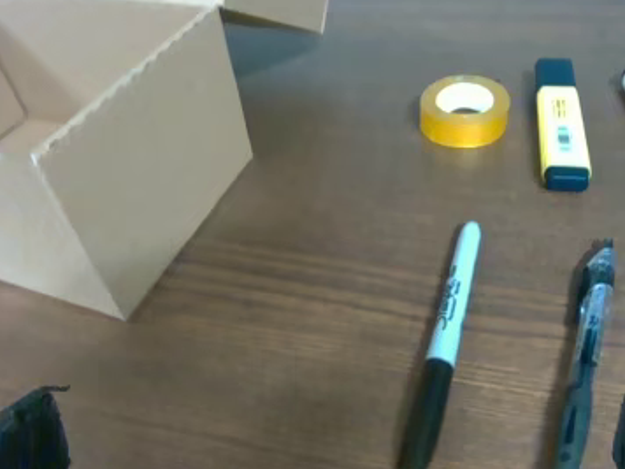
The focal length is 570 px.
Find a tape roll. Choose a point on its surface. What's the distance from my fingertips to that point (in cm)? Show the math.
Where the fingertips would meet: pixel (344, 423), depth ≈ 9.5 cm
Tape roll: pixel (466, 101), depth ≈ 36.4 cm
Ahead = object depth - fingertip depth = 36.4 - 9.5 = 26.9 cm
Right of the fingertips ≈ 7.7 cm
Down from the fingertips ≈ -10.7 cm
Straight-line distance = √(ahead² + right² + down²) = √(26.9² + 7.7² + (-10.7)²) = 30.0 cm
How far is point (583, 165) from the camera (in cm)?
31.0
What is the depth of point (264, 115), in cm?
39.6
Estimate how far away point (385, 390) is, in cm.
24.1
